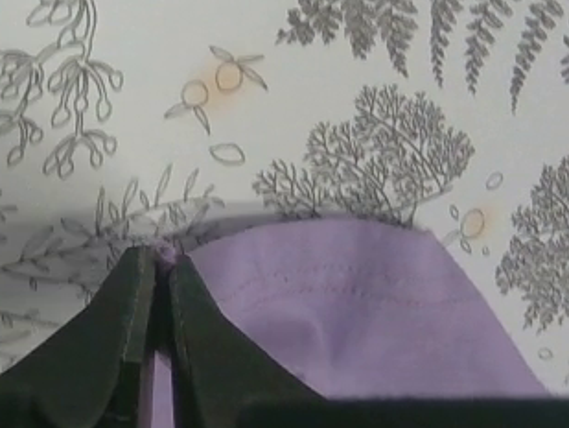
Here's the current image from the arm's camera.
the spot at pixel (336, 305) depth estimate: 7 inches.
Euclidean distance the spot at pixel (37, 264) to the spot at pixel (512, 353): 6 inches.
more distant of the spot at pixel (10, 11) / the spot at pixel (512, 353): The spot at pixel (512, 353).
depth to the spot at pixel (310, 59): 7 inches.
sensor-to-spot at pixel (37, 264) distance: 6 inches.
